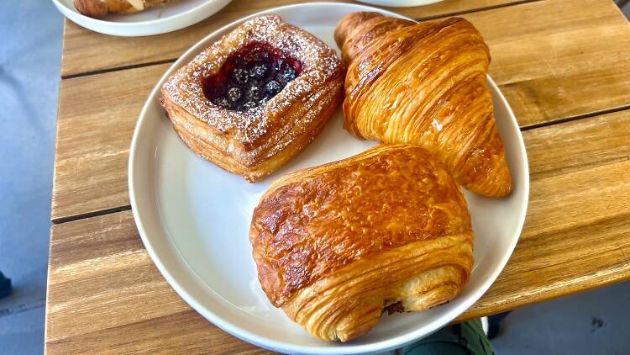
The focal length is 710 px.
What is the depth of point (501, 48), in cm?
47.0
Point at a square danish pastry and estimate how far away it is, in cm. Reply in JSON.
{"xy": [255, 97], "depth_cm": 42.4}
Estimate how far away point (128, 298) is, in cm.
37.6
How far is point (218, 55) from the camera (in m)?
0.43
